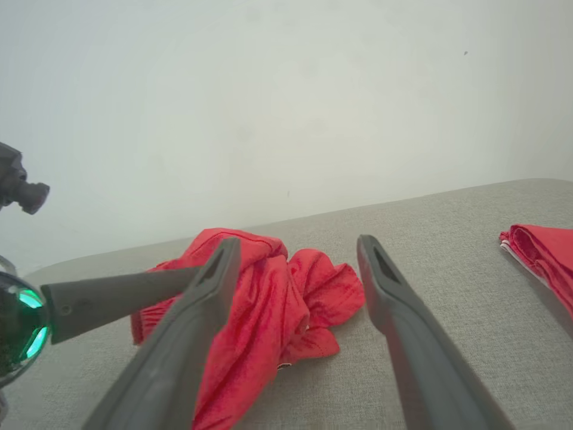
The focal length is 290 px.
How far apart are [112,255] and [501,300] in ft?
1.933

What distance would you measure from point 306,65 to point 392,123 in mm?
198

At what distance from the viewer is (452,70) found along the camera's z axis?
1.720ft

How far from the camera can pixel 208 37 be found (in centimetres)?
57.1

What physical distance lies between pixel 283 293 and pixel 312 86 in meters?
0.484

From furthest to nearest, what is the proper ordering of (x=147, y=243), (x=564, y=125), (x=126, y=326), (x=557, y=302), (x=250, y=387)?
(x=147, y=243), (x=564, y=125), (x=126, y=326), (x=557, y=302), (x=250, y=387)

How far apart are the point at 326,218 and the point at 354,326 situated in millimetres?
238

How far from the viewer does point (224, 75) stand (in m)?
0.592

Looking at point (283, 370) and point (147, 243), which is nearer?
point (283, 370)

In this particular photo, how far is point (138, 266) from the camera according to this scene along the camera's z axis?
1.494 feet

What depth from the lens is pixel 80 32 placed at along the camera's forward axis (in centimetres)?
60.3

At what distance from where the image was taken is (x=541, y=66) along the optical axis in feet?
1.627

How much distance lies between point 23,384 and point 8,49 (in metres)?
0.693

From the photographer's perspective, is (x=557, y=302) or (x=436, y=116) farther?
(x=436, y=116)

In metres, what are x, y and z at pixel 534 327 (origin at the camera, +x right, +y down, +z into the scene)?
(0.185, 0.083, 0.193)

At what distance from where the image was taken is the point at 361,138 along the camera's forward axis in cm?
59.3

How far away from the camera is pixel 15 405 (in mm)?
264

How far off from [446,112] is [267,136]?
35.4cm

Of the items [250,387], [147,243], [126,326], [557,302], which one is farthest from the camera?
[147,243]

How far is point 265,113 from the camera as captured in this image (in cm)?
60.4

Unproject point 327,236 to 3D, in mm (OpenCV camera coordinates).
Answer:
(57, 29, 394)

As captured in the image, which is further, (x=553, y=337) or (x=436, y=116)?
(x=436, y=116)

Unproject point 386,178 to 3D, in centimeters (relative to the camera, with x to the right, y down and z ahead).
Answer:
(21.3, -7.8, 61.3)
